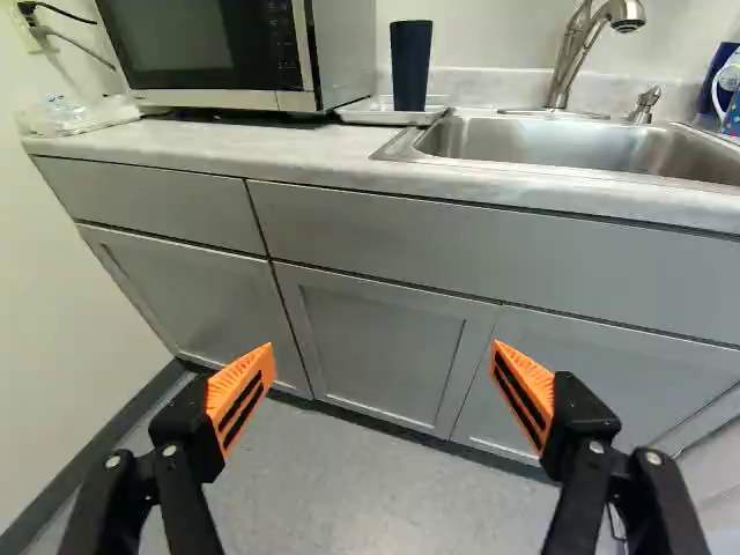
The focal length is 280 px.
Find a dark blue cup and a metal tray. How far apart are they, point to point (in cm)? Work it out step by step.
Dark blue cup: at (409, 35), depth ≈ 52.1 cm
Metal tray: at (384, 112), depth ≈ 57.2 cm
Difference across the image ≈ 12.9 cm
Depth difference = 57.2 − 52.1 = 5.1 cm
Total distance = √(difference across the image² + depth difference²) = √(12.9² + 5.1²) = 13.9 cm
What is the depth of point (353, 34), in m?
0.62
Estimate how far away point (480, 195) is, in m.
0.36
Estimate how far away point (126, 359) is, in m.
0.87
